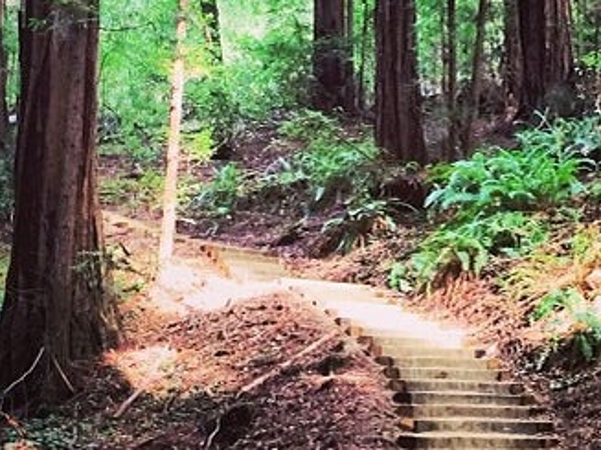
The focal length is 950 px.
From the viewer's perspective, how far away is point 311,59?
20.7 metres

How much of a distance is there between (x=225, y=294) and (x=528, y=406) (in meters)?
5.37

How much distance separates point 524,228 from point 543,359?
2596 millimetres

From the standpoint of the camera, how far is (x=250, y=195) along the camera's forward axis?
56.2 feet

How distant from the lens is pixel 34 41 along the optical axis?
948cm

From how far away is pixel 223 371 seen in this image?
9.24 meters

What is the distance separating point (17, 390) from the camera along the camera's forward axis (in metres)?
9.13

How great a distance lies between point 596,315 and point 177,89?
19.3 ft

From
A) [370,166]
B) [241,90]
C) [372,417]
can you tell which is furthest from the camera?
[241,90]

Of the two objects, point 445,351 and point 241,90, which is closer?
point 445,351

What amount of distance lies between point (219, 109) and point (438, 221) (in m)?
9.96

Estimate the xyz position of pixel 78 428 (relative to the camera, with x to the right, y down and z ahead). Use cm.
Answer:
(-192, 178, 853)

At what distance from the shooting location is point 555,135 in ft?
40.0

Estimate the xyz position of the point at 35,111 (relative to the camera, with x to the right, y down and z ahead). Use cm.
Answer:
(-250, -108, 936)

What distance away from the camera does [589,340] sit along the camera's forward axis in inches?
295

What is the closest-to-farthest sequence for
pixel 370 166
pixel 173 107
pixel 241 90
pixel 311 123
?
pixel 173 107
pixel 370 166
pixel 311 123
pixel 241 90

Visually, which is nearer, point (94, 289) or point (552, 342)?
point (552, 342)

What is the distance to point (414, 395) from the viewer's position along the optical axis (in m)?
7.25

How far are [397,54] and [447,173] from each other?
266 centimetres

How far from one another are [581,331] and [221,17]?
73.4 ft

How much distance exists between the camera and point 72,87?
934 centimetres

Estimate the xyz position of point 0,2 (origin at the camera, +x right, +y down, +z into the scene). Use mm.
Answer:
(-4489, -3360, 14920)

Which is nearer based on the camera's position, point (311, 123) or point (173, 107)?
point (173, 107)
